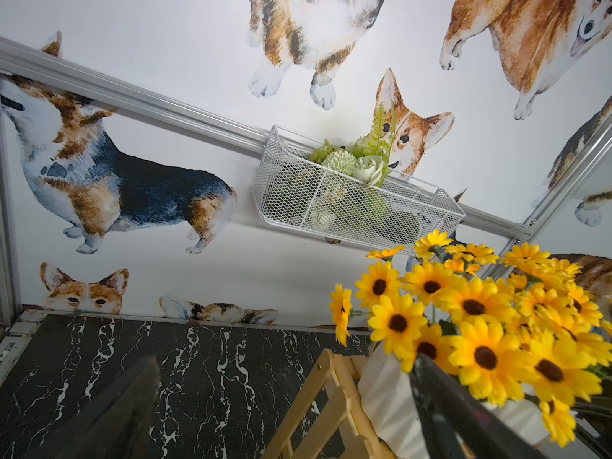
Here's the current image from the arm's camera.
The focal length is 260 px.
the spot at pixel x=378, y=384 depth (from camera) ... 24 cm.
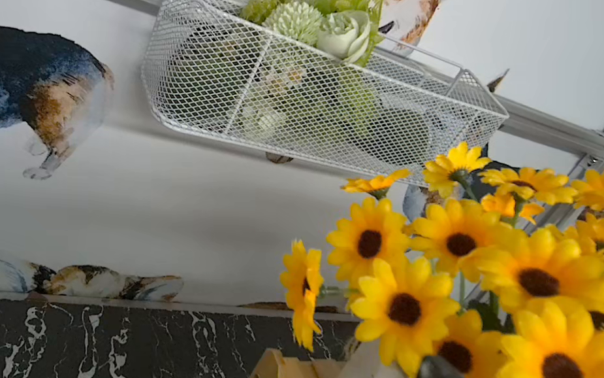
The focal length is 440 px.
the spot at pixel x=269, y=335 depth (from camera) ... 72 cm.
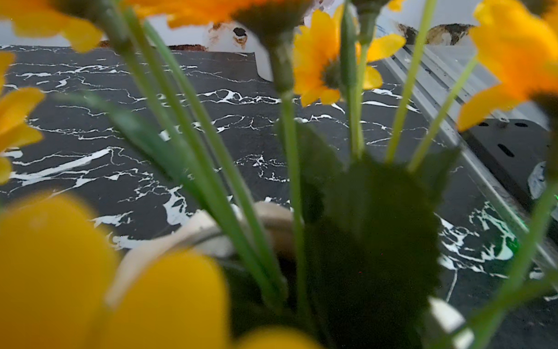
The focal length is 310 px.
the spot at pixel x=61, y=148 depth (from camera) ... 23 cm.
